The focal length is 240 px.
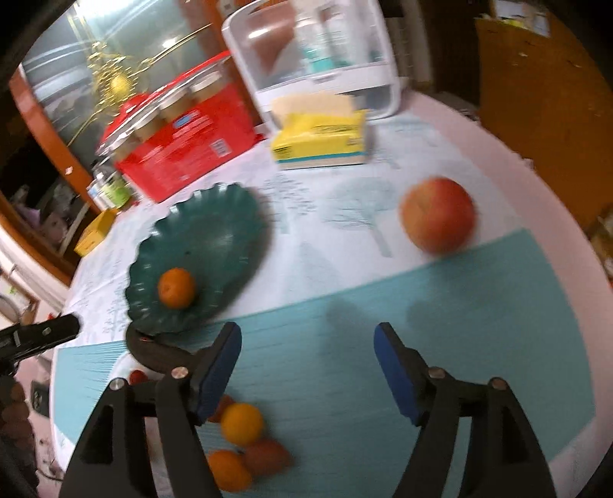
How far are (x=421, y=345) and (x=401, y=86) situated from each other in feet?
1.79

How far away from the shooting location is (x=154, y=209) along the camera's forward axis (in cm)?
44.9

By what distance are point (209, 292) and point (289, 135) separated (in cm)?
23.5

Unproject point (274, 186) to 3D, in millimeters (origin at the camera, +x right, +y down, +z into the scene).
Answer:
(-48, -112, 327)

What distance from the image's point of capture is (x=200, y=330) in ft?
0.75

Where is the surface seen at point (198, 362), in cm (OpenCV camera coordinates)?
(-4.2, 3.9, 7.8)

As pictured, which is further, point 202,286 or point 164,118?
point 164,118

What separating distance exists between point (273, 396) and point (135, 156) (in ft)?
1.55

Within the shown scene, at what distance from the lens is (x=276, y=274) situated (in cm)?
23.8

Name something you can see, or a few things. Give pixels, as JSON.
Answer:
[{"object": "apple", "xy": [438, 215]}]

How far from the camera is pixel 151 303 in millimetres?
260

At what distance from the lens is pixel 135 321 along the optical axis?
0.23 metres

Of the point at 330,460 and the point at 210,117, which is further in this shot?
the point at 210,117

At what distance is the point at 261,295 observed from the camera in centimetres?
22.9

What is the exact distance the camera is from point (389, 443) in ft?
0.41

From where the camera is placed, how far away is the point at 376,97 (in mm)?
329

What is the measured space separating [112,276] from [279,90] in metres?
0.48

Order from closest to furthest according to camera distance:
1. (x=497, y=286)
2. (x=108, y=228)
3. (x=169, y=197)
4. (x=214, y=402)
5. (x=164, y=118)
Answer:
1. (x=214, y=402)
2. (x=497, y=286)
3. (x=164, y=118)
4. (x=169, y=197)
5. (x=108, y=228)
